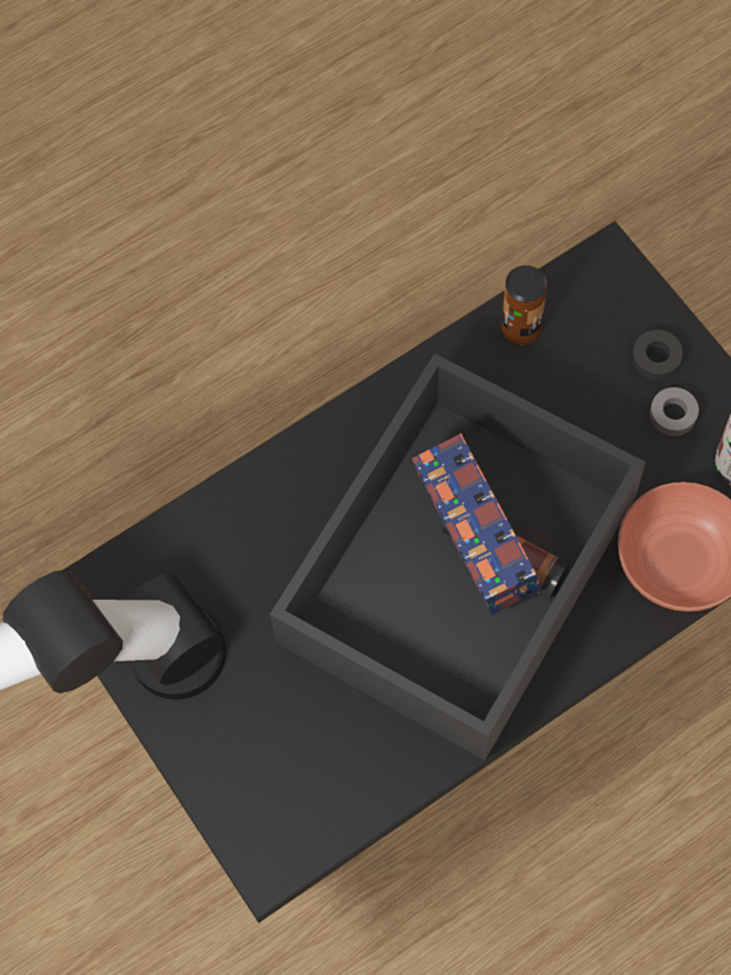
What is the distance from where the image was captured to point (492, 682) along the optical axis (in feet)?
7.68

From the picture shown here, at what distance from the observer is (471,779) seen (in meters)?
2.99

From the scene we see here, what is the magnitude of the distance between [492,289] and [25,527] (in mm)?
911

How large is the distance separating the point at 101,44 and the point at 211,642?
1.66 metres

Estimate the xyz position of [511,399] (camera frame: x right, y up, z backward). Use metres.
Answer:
(0.183, 0.110, -2.354)

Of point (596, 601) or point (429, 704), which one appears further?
point (596, 601)

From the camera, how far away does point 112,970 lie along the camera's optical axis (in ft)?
9.49

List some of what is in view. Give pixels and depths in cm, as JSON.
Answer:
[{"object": "box", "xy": [477, 524], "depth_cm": 228.8}]

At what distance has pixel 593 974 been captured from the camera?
2.87 meters

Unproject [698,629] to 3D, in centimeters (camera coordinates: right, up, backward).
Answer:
(54.4, -23.3, -306.9)

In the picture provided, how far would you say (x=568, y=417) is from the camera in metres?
2.47

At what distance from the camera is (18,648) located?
203.3cm

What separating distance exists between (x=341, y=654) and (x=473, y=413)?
0.40 meters

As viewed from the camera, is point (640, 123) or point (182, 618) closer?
point (182, 618)

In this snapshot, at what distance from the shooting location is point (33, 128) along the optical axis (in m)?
3.46

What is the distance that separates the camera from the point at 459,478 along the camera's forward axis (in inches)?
90.98

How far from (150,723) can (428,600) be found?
0.38 meters

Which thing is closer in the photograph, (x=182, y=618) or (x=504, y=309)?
(x=182, y=618)
